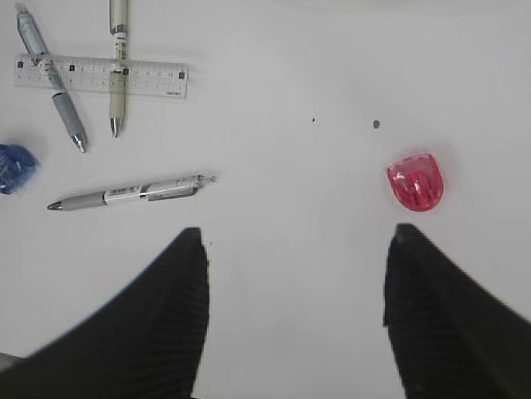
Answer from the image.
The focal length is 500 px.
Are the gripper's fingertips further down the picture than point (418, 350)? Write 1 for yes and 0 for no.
0
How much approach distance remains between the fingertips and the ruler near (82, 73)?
around 32.9 centimeters
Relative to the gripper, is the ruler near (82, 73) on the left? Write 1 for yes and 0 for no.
1
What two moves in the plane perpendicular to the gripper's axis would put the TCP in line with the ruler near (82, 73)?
left by 17.7 centimeters and down by 6.2 centimeters
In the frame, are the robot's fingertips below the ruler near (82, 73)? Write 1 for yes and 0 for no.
1
